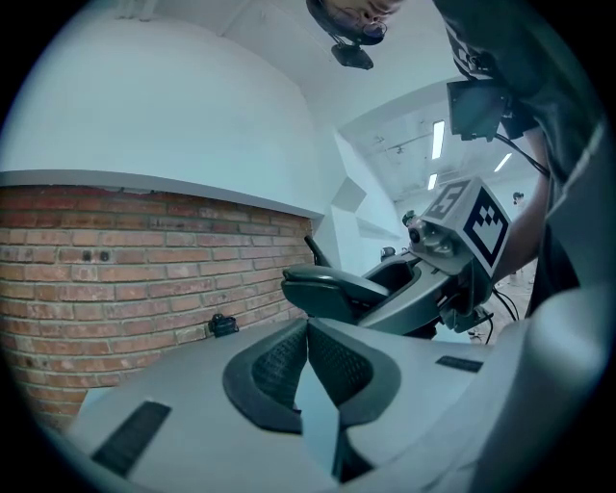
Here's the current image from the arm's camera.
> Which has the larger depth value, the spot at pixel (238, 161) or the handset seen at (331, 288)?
spot at pixel (238, 161)
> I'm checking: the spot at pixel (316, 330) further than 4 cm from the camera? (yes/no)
Yes.
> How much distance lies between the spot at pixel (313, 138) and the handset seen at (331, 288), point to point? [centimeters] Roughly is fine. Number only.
129
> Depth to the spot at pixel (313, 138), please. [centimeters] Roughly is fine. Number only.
103
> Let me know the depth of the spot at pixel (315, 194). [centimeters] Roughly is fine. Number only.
89
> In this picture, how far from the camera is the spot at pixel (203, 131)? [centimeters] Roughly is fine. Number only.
40
